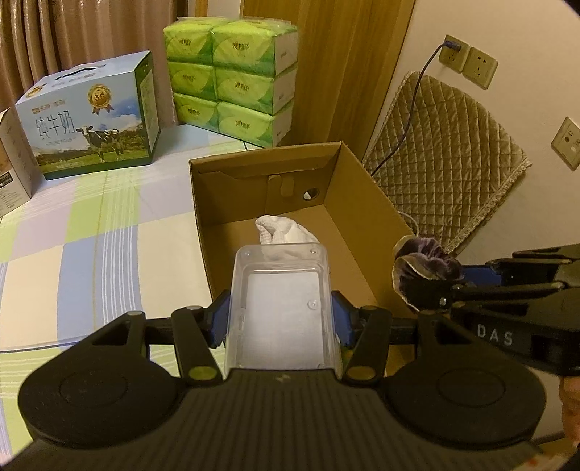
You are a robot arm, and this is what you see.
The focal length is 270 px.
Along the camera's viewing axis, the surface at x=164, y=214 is 0.409 meters out.
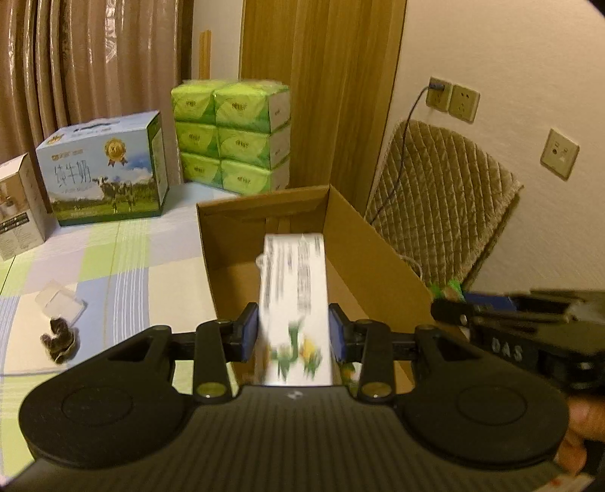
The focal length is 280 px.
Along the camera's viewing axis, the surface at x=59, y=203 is 0.453 meters out.
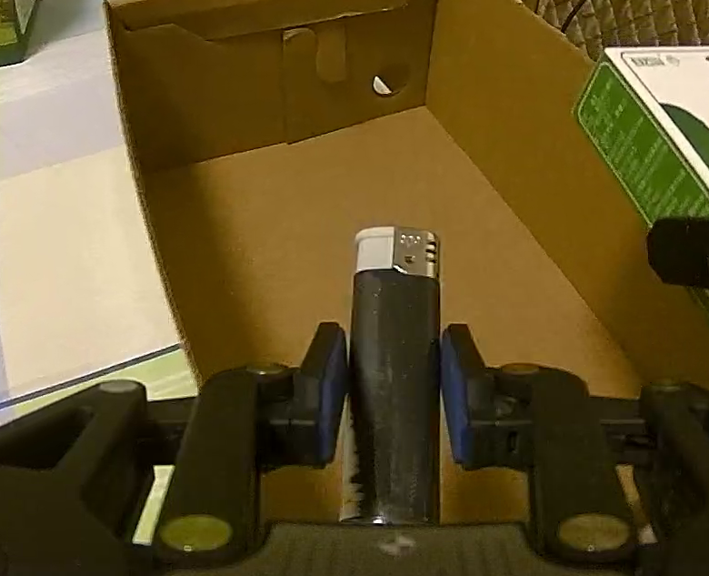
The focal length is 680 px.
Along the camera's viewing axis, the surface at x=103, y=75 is 0.493 meters out.
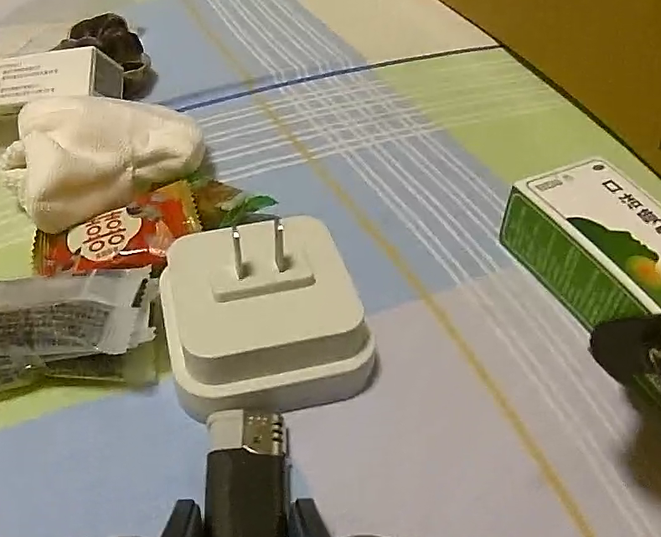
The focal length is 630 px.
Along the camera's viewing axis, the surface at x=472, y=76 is 0.363 meters out.
